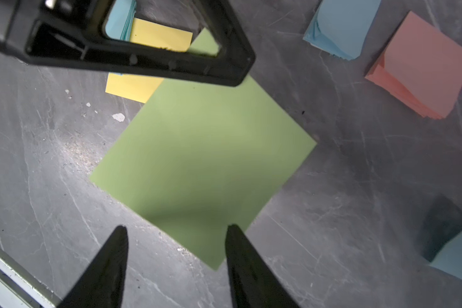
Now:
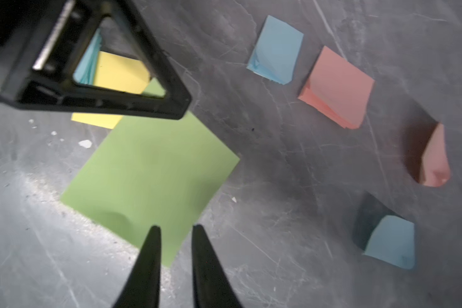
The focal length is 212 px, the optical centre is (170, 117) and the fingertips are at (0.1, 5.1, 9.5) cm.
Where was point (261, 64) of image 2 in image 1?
[322, 35]
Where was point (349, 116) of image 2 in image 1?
[433, 103]
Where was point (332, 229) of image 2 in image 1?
[390, 231]
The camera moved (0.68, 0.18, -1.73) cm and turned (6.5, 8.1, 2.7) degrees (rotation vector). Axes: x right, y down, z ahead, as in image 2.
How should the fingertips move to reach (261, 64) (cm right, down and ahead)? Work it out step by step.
In image 1: (322, 35)
Lens distortion: small, but non-square pixels can throw off triangulation
Depth by eye ≈ 24.2 cm
Right of the camera ≈ 10.3 cm
Down from the camera ≈ -5.6 cm
Offset = (right, down, depth) − fingertips = (10.3, -5.6, 24.2) − (0.1, 5.1, 9.5) = (10.2, -10.7, 14.7) cm
Between the fingers? no
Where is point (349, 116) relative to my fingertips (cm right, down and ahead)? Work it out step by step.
In image 1: (433, 103)
Lens distortion: small, but non-square pixels can throw off triangulation
Depth by eye ≈ 24.8 cm
Right of the camera = (x − centre x) × depth ÷ focal length = (349 − 170) × 24.8 ÷ 212 = 20.9 cm
Down from the camera = (y − centre y) × depth ÷ focal length = (116 − 117) × 24.8 ÷ 212 = -0.1 cm
Offset = (right, down, depth) − fingertips = (20.9, -0.1, 24.8) − (0.1, 5.1, 9.5) = (20.8, -5.2, 15.3) cm
Between the fingers? no
